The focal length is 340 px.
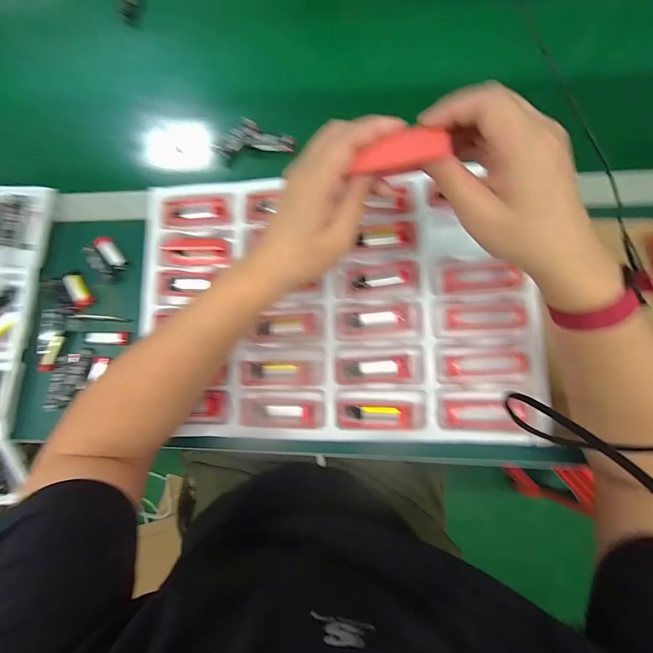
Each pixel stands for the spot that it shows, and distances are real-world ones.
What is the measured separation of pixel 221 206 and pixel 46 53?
2.627ft

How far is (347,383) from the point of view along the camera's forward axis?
1.223 feet

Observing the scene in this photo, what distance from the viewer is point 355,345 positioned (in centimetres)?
39.0

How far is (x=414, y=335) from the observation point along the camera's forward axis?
1.244 feet

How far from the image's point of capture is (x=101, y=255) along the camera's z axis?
44.5 cm

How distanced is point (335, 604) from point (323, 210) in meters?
0.301

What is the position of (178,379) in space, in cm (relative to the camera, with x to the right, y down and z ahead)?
(-12.8, 4.6, 29.2)

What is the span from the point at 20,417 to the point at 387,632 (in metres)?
0.497

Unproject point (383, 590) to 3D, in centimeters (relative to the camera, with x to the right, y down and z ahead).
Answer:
(4.7, 21.7, 27.5)

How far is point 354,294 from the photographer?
0.398 metres

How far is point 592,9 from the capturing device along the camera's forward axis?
581 millimetres

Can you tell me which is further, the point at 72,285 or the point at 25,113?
the point at 25,113

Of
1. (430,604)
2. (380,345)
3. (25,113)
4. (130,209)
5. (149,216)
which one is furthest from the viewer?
(25,113)

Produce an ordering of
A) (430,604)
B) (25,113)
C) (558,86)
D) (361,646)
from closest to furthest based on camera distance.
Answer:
(361,646)
(430,604)
(558,86)
(25,113)

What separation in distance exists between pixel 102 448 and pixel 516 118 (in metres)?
0.388

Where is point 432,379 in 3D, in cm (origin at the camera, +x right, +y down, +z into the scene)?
(11.6, 5.8, 36.6)

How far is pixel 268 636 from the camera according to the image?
21.2 centimetres

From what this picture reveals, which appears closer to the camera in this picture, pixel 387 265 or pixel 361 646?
pixel 361 646

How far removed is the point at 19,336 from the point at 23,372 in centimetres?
4.7

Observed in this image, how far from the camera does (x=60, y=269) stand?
0.452m

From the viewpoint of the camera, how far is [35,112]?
99.8cm

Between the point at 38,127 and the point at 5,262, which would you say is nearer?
the point at 5,262

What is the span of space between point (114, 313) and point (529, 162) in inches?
18.43
